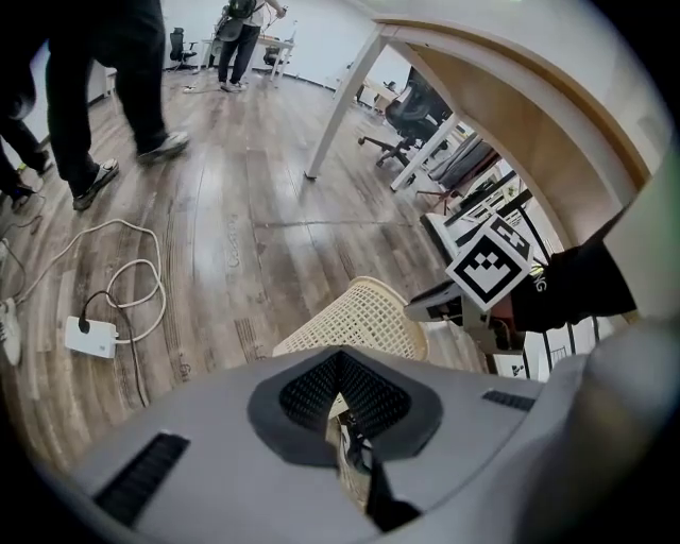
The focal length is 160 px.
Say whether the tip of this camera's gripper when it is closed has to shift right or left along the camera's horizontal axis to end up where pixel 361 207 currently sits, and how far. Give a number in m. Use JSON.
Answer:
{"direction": "right", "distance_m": 0.110}

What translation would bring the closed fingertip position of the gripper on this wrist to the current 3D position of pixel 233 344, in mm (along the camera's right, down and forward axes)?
(-278, 141, 227)

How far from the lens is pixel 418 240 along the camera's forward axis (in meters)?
0.95

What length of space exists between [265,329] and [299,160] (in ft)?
2.88

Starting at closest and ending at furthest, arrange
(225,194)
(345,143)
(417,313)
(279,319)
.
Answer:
(417,313), (279,319), (225,194), (345,143)

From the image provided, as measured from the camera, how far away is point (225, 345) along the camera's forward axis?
32.7cm

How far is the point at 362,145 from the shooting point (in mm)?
1433

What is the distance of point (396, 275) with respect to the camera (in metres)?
0.71

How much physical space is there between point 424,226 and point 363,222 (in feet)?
2.01

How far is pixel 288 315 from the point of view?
43.5 centimetres

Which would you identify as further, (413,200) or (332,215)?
(413,200)

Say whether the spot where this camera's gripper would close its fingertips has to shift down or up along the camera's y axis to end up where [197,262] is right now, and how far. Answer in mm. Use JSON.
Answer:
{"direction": "up", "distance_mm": 68}

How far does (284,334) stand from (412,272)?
0.66 meters

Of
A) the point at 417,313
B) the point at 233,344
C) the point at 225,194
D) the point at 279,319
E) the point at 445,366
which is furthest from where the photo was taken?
the point at 445,366

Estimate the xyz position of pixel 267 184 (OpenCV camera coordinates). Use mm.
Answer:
(-319, -368, 616)

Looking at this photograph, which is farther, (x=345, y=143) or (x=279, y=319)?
(x=345, y=143)

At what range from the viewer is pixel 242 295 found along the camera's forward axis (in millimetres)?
400

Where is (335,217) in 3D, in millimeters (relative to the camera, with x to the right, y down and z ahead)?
(-22, -231, 702)

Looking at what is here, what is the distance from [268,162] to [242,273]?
621 millimetres

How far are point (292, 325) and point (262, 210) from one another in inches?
16.83

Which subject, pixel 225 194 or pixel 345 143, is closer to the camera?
pixel 225 194

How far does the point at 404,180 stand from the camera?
111.8cm

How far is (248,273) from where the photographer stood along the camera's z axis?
1.419 feet

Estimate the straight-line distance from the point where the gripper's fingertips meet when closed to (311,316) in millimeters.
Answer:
377

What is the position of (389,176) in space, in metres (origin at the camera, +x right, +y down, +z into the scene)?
(0.433, -0.805, 1.261)

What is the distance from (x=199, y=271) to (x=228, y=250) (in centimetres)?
10.9

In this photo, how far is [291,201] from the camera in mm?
631
